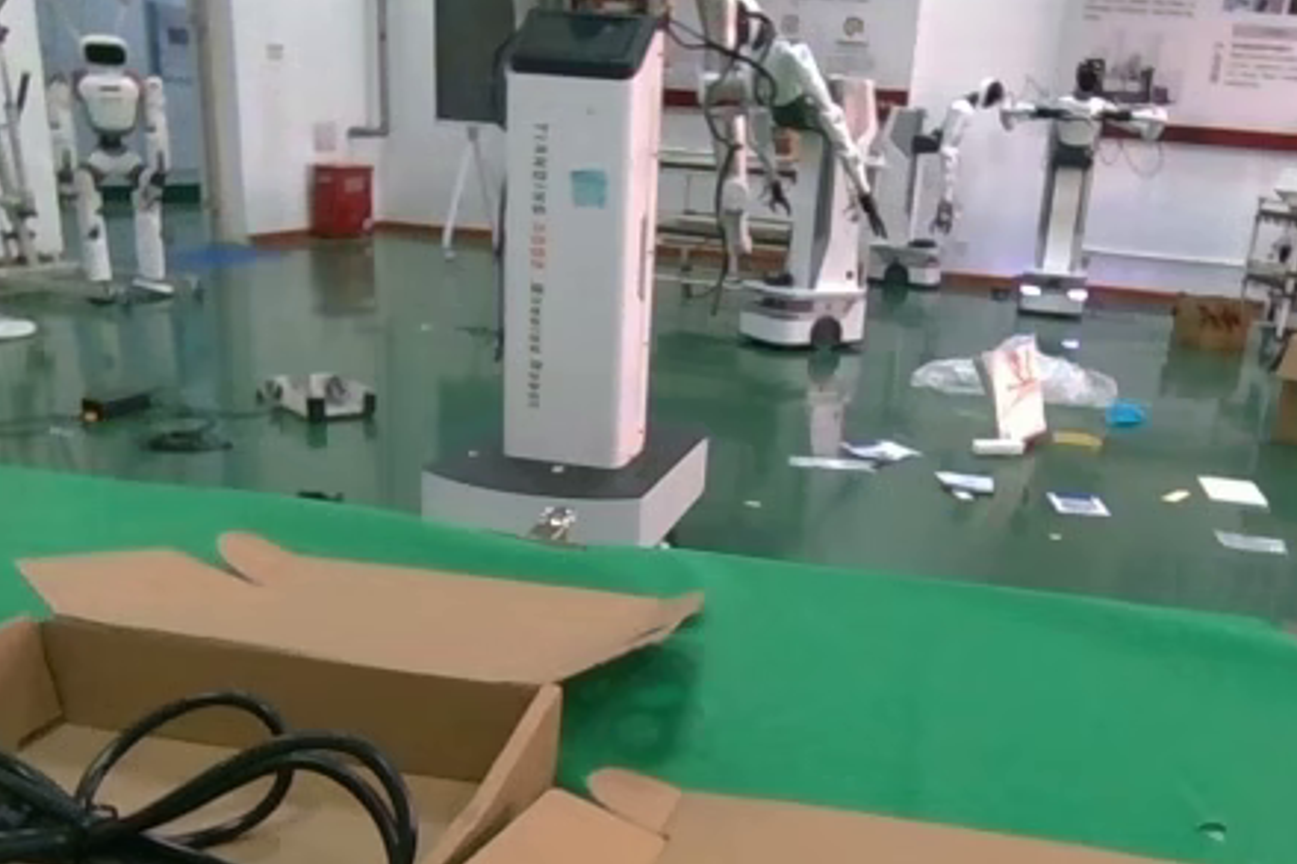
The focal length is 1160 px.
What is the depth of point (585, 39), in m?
2.416
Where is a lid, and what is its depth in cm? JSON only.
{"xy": [381, 614], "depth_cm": 61.7}
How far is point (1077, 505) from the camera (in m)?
3.695
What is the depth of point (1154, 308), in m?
6.942
